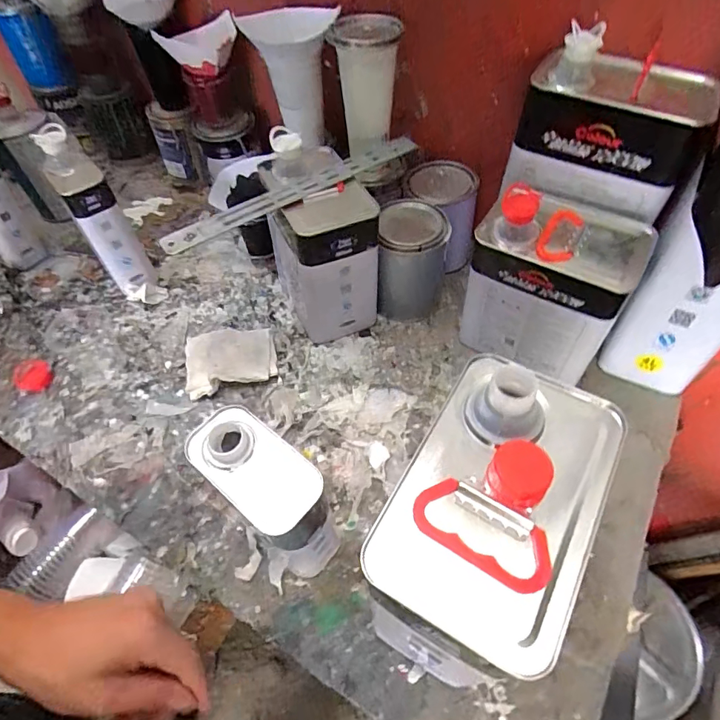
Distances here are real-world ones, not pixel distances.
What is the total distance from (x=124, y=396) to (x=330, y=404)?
272 mm

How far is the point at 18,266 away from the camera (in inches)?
30.30

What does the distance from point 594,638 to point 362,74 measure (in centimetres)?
67.3

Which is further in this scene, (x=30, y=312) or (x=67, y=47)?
(x=67, y=47)

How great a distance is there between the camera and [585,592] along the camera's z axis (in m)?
0.46

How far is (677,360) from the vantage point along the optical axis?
543mm

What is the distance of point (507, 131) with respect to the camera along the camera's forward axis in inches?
26.78

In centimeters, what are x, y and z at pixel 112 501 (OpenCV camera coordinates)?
(-28.5, 16.3, 54.0)

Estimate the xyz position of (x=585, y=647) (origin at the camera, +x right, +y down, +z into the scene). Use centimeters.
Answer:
(20.9, 26.6, 43.3)

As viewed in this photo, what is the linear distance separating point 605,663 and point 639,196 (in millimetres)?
458

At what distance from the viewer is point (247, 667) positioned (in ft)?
3.79

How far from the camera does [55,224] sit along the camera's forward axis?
84.9 centimetres

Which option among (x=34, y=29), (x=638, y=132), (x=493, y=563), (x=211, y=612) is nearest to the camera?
(x=493, y=563)

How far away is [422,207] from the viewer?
60.9cm

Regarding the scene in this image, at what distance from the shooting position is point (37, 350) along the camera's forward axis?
669 millimetres

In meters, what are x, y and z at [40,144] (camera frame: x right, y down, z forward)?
(-0.397, -0.268, 0.582)

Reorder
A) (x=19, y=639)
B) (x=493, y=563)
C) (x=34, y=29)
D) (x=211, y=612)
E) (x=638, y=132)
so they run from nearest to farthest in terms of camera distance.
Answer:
(x=493, y=563), (x=19, y=639), (x=638, y=132), (x=211, y=612), (x=34, y=29)

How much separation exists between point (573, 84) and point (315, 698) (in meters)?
1.29

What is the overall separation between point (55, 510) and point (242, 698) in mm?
739

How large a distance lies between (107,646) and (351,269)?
1.375ft

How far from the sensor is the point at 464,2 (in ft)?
1.65

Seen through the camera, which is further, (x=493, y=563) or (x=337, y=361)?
(x=337, y=361)

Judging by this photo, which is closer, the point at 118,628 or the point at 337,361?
the point at 118,628
